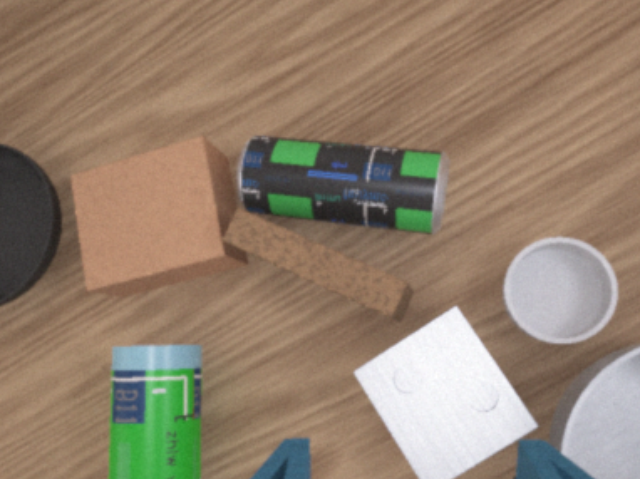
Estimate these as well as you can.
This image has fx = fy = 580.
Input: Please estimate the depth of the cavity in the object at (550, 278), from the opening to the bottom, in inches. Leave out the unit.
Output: 0.8
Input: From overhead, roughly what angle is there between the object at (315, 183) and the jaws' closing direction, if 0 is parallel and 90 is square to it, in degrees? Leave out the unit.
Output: 9
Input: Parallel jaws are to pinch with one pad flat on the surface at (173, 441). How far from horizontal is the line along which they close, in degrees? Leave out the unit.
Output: 41
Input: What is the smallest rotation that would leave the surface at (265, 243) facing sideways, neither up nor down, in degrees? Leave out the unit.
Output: 90
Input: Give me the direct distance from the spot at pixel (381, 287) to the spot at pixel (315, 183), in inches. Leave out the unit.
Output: 3.2
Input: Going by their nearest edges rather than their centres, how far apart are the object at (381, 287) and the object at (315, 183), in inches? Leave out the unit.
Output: 0.2
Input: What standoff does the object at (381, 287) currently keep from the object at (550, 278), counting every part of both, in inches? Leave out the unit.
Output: 2.2
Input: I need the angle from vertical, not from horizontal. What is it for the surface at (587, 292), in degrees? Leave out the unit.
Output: 90
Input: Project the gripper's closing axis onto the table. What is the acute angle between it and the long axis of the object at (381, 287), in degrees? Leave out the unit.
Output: 25
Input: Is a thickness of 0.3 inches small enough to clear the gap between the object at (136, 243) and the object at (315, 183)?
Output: Yes.
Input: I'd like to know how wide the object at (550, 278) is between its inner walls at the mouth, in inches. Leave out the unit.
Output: 2.3
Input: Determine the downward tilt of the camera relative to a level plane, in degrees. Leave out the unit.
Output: 74
